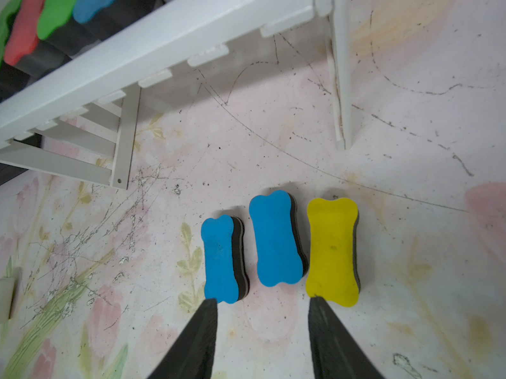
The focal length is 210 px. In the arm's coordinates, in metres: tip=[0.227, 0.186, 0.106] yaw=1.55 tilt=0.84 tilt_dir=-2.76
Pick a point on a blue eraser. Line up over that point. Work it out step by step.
Blue eraser: pixel (281, 259)
Spot straight below the gripper: (307, 285)
Gap right in the image ≈ -0.015 m
Gap up in the image ≈ 0.020 m
Image right, in the arm's axes = (cos(yaw), sin(yaw)) = (cos(1.55), sin(1.55)) = (0.021, 1.000)
Image up, in the arm's axes = (-sin(yaw), cos(yaw)) = (-1.000, 0.021)
Move = gap right * image right + gap up * image up = -0.015 * (0.021, 1.000) + 0.020 * (-1.000, 0.021) = (-0.020, -0.015) m
Goal = tip + move = (0.227, 0.186) + (-0.020, -0.015) = (0.207, 0.171) m
Distance to move = sqrt((-0.020)^2 + (-0.015)^2) = 0.025 m
Lined up to begin with (within 0.02 m)? 0.025 >= 0.02, so no
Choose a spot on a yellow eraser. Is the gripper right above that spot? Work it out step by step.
Yellow eraser: pixel (332, 282)
Spot straight below the gripper: (307, 285)
Gap right in the image ≈ 0.022 m
Gap up in the image ≈ 0.005 m
Image right, in the arm's axes = (cos(yaw), sin(yaw)) = (cos(1.55), sin(1.55)) = (0.021, 1.000)
Image up, in the arm's axes = (-sin(yaw), cos(yaw)) = (-1.000, 0.021)
Move = gap right * image right + gap up * image up = 0.022 * (0.021, 1.000) + 0.005 * (-1.000, 0.021) = (-0.005, 0.022) m
Goal = tip + move = (0.227, 0.186) + (-0.005, 0.022) = (0.222, 0.208) m
Distance to move = sqrt((-0.005)^2 + 0.022^2) = 0.023 m
Lined up (within 0.02 m)? 0.023 >= 0.02, so no
